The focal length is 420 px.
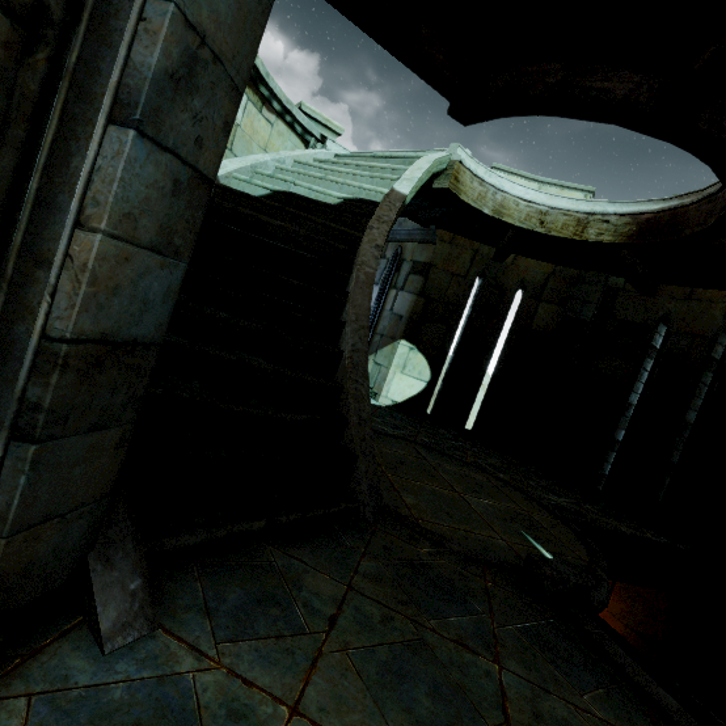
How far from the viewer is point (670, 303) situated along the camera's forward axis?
7.90m

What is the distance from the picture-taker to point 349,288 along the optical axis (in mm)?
4598

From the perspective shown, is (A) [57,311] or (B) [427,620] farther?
(B) [427,620]

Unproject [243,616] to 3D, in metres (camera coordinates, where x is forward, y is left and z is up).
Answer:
(2.12, 0.60, -1.25)

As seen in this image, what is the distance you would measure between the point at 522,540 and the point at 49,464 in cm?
442

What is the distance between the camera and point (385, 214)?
17.3 ft

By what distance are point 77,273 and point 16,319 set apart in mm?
236

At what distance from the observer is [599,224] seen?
20.5 feet

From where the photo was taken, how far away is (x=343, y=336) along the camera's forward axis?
4.31m

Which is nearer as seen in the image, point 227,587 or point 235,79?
point 235,79

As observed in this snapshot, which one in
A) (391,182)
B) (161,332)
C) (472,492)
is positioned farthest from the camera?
(391,182)

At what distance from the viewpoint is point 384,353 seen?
32.5 feet

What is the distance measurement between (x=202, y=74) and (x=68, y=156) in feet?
1.81

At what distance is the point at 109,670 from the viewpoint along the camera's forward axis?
1616 millimetres

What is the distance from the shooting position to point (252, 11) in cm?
154

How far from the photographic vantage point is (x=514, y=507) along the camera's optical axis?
18.3 ft

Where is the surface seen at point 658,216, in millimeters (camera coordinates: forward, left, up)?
(5628, -3891, 1953)

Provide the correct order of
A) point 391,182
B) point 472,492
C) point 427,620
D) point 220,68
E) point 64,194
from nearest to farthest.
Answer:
point 64,194, point 220,68, point 427,620, point 472,492, point 391,182

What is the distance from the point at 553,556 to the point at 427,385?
5.48 m

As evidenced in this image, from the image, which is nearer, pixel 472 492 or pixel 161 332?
pixel 161 332

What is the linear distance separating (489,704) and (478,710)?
98 mm

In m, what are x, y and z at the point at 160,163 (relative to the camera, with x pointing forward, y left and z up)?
(1.40, 0.71, 0.70)

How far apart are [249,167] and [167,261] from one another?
16.0ft
